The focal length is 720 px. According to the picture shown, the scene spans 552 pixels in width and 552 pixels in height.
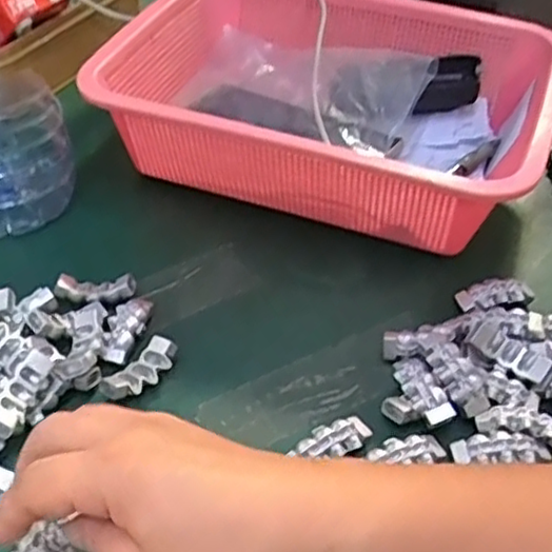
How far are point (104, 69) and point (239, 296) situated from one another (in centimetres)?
18.3

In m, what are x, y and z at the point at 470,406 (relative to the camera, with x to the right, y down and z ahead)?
(0.103, 0.069, 0.382)

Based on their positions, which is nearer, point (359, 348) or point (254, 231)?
point (359, 348)

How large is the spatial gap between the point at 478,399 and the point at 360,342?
77 millimetres

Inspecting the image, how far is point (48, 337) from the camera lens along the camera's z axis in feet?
1.325

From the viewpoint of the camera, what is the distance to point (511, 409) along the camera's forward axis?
37.6 cm

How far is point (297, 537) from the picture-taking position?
25.3 cm

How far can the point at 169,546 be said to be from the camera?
0.247 meters

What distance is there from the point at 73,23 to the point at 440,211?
353 millimetres

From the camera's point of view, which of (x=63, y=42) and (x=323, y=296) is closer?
(x=323, y=296)

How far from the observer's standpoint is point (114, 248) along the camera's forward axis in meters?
0.483

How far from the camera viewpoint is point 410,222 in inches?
18.02

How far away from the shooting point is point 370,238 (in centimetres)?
49.5

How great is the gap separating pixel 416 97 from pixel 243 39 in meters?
0.179

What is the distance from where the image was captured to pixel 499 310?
1.381 ft

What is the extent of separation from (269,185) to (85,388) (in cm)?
18.4

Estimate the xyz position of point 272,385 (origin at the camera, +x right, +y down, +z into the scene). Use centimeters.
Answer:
(-0.2, 6.2, 40.4)

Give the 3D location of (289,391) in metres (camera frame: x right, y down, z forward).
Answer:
(0.007, 0.065, 0.401)

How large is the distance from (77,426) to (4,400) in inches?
3.51

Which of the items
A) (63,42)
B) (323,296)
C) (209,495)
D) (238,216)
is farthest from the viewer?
(63,42)

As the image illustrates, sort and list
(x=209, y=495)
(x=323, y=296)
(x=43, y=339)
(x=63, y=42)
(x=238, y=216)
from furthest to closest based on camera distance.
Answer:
(x=63, y=42), (x=238, y=216), (x=323, y=296), (x=43, y=339), (x=209, y=495)

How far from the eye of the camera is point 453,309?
1.463ft
